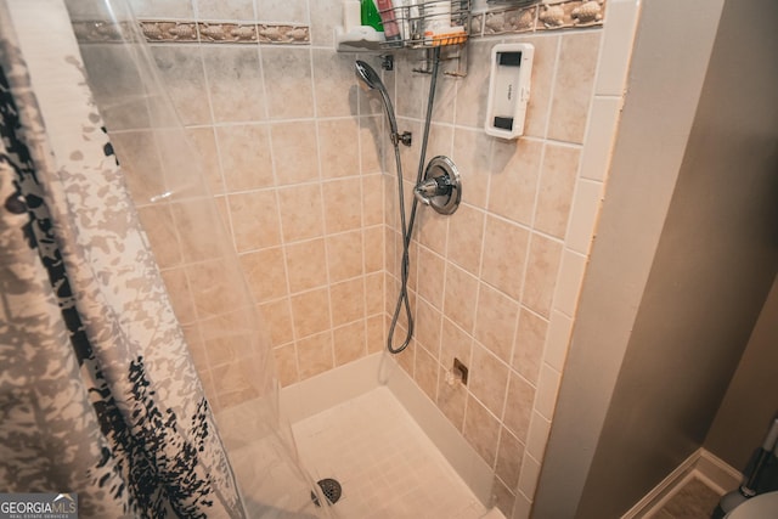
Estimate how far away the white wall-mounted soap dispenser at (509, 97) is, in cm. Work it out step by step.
Edges: (514, 43), (504, 139)
Actual span ~ 21.5 cm
Span in pixels = sqrt((514 - 504)**2 + (139 - 43)**2) = 97 px
Focal length ~ 390 px
Distance from the camera = focal length * actual span / span in pixels = 390 * 21.5 / 97 = 86.4 cm
